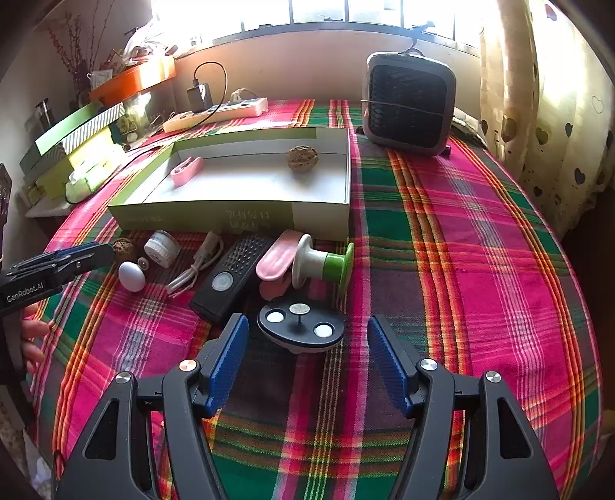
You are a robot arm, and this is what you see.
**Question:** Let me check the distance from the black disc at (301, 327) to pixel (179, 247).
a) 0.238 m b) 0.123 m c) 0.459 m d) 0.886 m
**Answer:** b)

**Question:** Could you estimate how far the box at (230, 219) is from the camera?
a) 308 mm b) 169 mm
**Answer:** b)

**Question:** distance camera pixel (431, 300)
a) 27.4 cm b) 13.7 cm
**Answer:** b)

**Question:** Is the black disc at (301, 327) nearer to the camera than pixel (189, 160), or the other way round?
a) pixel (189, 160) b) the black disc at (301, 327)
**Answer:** b)

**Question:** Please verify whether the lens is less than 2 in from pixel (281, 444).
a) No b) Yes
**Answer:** a)

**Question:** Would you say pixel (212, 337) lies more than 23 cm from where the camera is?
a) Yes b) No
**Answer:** b)

